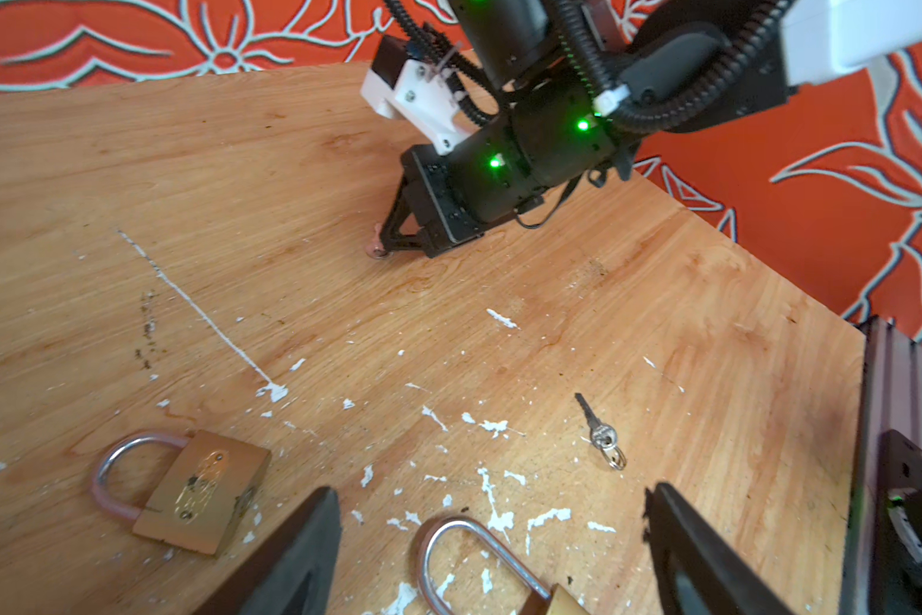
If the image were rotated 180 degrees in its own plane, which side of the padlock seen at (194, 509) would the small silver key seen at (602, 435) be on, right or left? left
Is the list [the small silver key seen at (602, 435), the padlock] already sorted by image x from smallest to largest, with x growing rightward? no
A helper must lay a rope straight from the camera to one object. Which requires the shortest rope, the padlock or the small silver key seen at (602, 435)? the padlock
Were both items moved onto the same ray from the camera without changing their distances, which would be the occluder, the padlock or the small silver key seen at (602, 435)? the padlock
